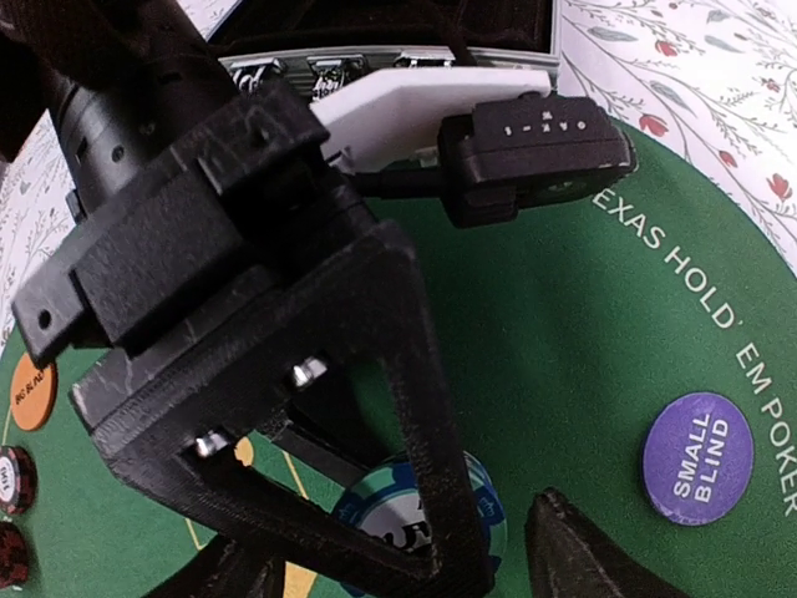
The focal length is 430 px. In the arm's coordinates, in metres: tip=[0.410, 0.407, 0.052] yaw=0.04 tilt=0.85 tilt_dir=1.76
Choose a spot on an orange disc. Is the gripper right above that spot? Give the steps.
Orange disc: pixel (34, 386)
Spot straight below the gripper: (406, 514)
Error right in the image ≈ -0.220 m
Error up in the image ≈ 0.038 m
Image right, in the arm's axes = (cos(yaw), sin(yaw)) = (cos(0.04), sin(0.04)) = (0.999, 0.040)
Image up, in the arm's axes = (-sin(yaw), cos(yaw)) = (-0.040, 0.999)
Move = error right · image right + error up · image up = -0.220 · (0.999, 0.040) + 0.038 · (-0.040, 0.999) = (-0.221, 0.029) m
New position = tip + move = (0.410, 0.407) + (-0.221, 0.029) = (0.189, 0.436) m
Distance to move = √((-0.221)² + 0.029²) = 0.223 m
Lined up (within 0.02 m)? 0.223 ≥ 0.02, so no
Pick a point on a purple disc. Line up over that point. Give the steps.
Purple disc: pixel (699, 447)
Spot straight below the gripper: (406, 514)
Error right in the image ≈ 0.095 m
Error up in the image ≈ 0.006 m
Image right, in the arm's axes = (cos(yaw), sin(yaw)) = (cos(0.04), sin(0.04)) = (0.999, 0.040)
Image up, in the arm's axes = (-sin(yaw), cos(yaw)) = (-0.040, 0.999)
Move = error right · image right + error up · image up = 0.095 · (0.999, 0.040) + 0.006 · (-0.040, 0.999) = (0.095, 0.010) m
New position = tip + move = (0.410, 0.407) + (0.095, 0.010) = (0.505, 0.417) m
Distance to move = √(0.095² + 0.010²) = 0.096 m
Lined up before moving (within 0.02 m)? 0.096 ≥ 0.02, so no
